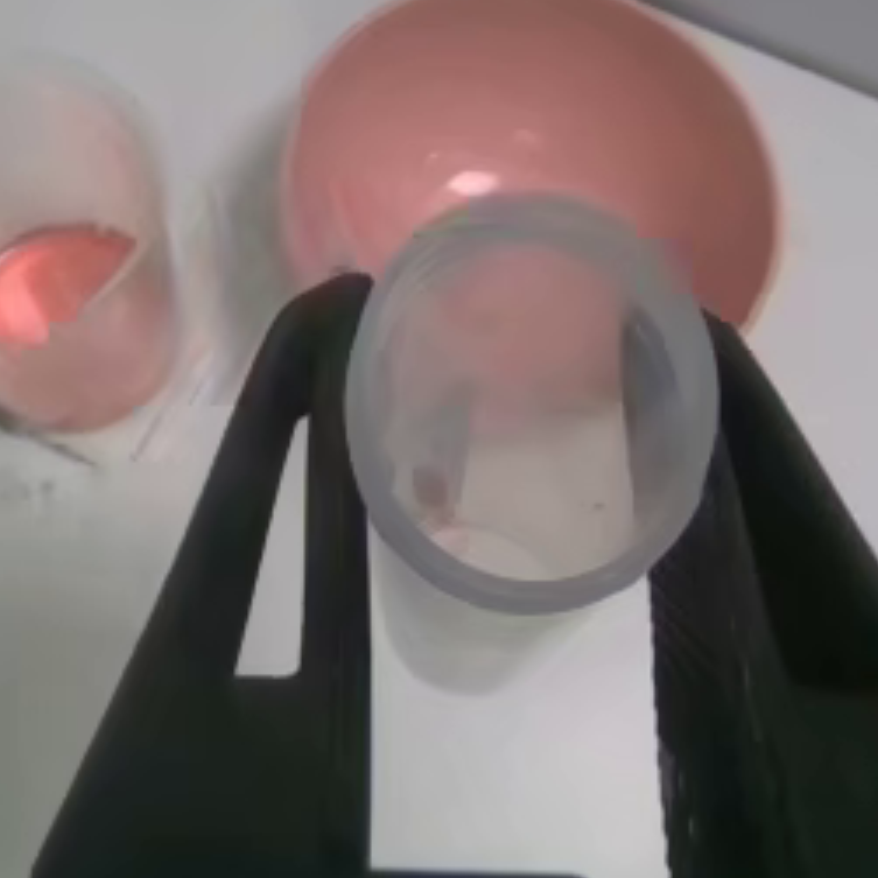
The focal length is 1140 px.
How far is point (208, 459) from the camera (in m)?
0.37
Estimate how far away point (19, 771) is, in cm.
33.9
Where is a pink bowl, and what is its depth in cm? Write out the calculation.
Pixel: (508, 85)
Opposite edges: (299, 117), (766, 162)
Size in pixels = √((766 − 299)² + (162 − 117)²) = 469 px
Real size ≈ 14.4 cm
Distance from the camera = focal length × real size / size in pixels = 1140 × 14.4 / 469 = 35.0 cm
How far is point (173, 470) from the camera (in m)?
0.37
